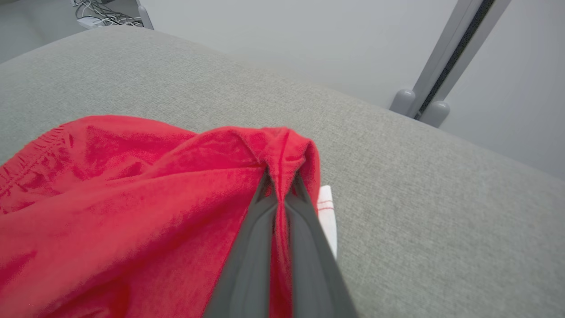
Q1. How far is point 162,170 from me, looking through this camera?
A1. I'd say 0.122 m.

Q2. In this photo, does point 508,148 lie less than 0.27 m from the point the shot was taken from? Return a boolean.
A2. false

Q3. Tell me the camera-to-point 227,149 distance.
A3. Roughly 0.123 m from the viewpoint.

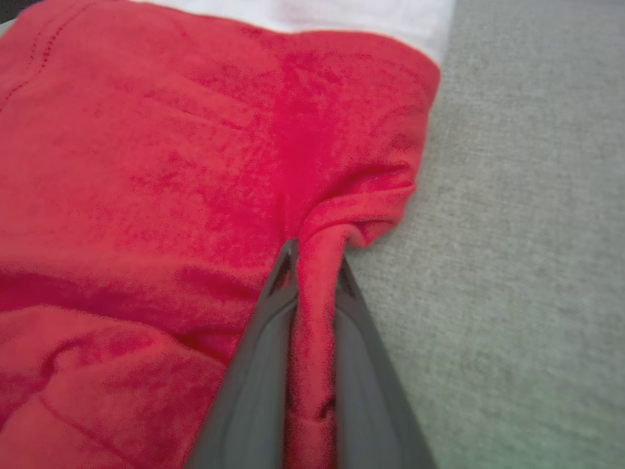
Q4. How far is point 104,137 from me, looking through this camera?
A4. I'd say 0.110 m.

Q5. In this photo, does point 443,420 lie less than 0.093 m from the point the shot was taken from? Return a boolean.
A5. true

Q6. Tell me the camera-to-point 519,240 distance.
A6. Roughly 0.091 m from the viewpoint.

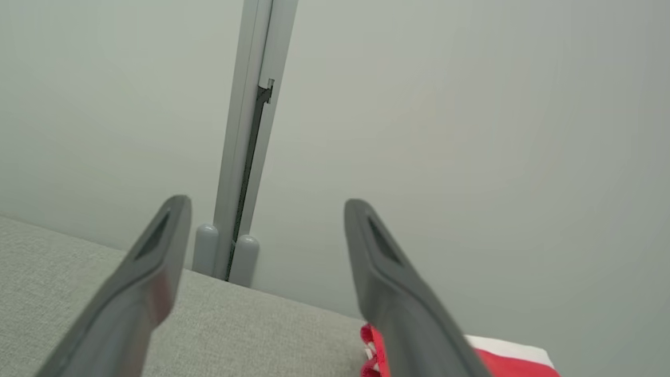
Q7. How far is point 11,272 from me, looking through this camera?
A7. I'd say 0.289 m.

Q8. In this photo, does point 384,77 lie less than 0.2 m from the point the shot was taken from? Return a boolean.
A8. false

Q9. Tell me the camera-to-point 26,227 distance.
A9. Roughly 0.364 m from the viewpoint.

